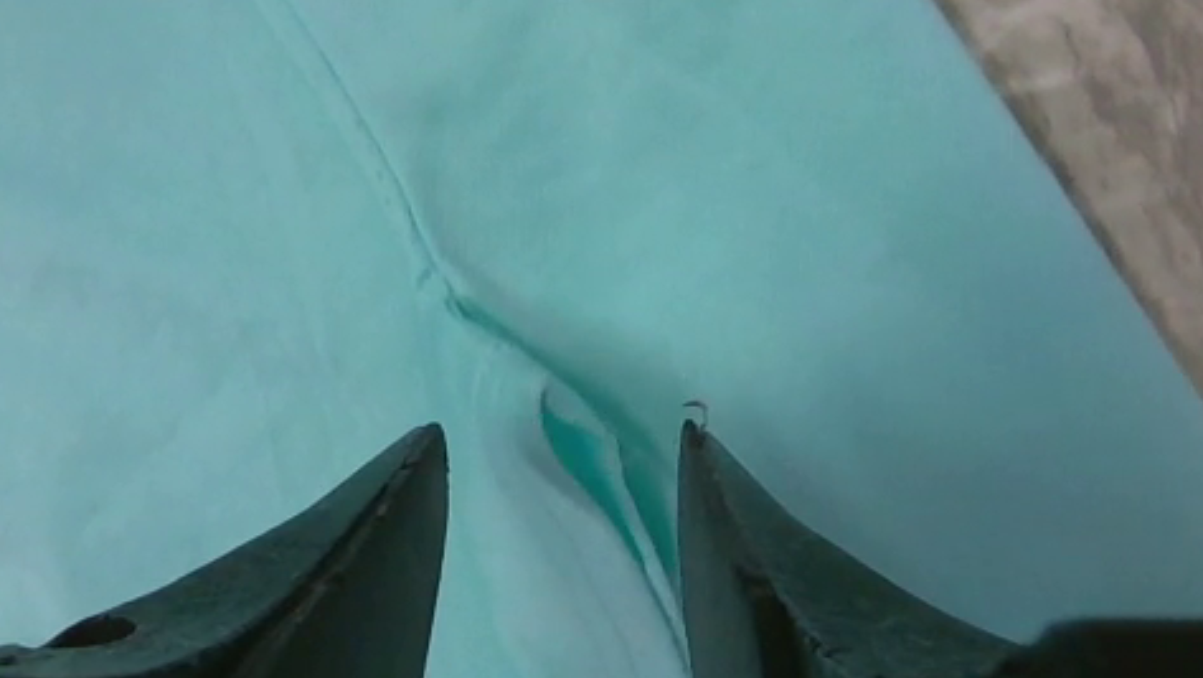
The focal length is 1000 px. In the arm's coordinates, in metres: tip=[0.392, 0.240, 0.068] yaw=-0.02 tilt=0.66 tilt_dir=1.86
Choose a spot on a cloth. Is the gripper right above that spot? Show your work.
Cloth: pixel (265, 97)
Going straight down, the gripper lands at: (627, 359)
Gap right in the picture ≈ -0.075 m
Gap up in the picture ≈ 0.050 m
Picture right, in the arm's axes = (cos(yaw), sin(yaw)) = (cos(-0.02), sin(-0.02)) = (1.000, -0.020)
Picture up, in the arm's axes = (-sin(yaw), cos(yaw)) = (0.020, 1.000)
Move = gap right * picture right + gap up * picture up = -0.075 * (1.000, -0.020) + 0.050 * (0.020, 1.000) = (-0.074, 0.052) m
Goal = tip + move = (0.392, 0.240) + (-0.074, 0.052) = (0.318, 0.292) m
Distance to move = sqrt((-0.074)^2 + 0.052^2) = 0.090 m
Lined up (within 0.02 m)? 0.090 >= 0.02, so no
